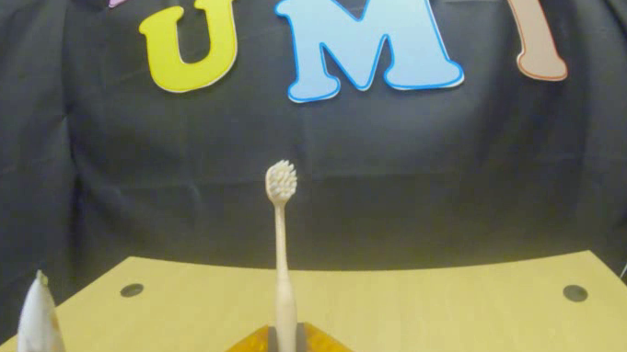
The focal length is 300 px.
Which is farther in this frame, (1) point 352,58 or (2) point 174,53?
(2) point 174,53

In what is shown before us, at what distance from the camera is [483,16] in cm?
41.6

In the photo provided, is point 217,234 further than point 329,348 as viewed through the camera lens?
Yes

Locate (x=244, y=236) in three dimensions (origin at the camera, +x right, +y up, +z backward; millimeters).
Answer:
(-152, -151, -626)

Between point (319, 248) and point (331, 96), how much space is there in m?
0.34

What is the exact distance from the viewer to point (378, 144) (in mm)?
523

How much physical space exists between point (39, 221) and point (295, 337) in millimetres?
981

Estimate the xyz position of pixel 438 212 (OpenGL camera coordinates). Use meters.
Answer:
(0.234, -0.072, -0.510)

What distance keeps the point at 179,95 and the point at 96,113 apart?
12.00 inches

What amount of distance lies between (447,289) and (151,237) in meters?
0.74

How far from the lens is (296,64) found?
54.7 cm

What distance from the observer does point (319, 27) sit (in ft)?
1.71

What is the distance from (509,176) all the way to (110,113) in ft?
3.23

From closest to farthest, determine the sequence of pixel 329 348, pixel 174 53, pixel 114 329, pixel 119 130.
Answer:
1. pixel 329 348
2. pixel 114 329
3. pixel 174 53
4. pixel 119 130

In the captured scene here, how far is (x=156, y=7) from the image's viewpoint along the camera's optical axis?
61.2 cm

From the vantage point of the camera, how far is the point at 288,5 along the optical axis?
0.53 metres

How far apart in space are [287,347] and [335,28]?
1.910ft

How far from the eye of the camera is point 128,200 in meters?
0.71

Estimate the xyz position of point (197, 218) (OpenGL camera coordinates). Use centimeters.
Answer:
(-27.5, -11.1, -65.8)

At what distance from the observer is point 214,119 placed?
24.05 inches

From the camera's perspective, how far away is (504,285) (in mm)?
372

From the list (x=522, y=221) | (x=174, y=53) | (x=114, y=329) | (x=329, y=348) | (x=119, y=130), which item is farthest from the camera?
(x=119, y=130)

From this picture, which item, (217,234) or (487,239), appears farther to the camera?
(217,234)
